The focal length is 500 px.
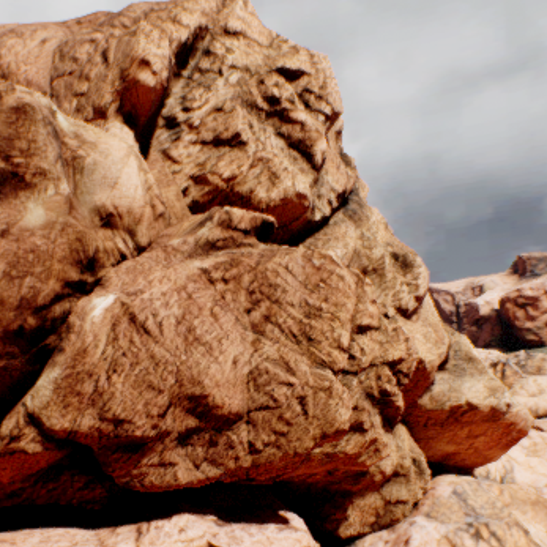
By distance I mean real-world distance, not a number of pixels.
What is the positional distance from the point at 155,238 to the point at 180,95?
712 cm

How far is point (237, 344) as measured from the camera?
15963 millimetres

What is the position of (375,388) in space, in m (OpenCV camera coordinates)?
(3.87, 4.45, 19.12)

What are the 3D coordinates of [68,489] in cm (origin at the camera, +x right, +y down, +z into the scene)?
(-707, 741, 1599)

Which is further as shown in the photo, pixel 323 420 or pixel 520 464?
pixel 520 464

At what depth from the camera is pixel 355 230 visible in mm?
24455

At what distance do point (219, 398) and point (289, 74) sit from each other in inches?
614

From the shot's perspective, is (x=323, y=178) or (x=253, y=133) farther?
(x=323, y=178)

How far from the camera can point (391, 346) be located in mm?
19686

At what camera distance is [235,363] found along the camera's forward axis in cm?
1571

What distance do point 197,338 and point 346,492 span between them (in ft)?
37.9

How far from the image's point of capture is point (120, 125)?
67.1ft

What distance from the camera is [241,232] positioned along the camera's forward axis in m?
19.4

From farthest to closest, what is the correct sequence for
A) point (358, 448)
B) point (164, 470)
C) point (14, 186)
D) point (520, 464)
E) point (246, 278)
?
point (520, 464) → point (358, 448) → point (246, 278) → point (164, 470) → point (14, 186)

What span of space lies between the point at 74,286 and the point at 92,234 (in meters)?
1.96

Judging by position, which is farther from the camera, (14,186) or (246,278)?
(246,278)

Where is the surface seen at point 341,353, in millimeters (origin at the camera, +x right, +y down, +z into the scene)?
(2281, 2807, 17227)

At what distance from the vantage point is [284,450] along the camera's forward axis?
16.0 meters

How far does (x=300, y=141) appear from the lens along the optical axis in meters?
23.1

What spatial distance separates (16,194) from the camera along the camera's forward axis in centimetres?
1386

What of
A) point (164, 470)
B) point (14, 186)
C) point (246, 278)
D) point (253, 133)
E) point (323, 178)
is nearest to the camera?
point (14, 186)

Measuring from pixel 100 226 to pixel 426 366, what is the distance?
46.9 ft

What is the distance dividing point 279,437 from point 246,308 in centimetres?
446
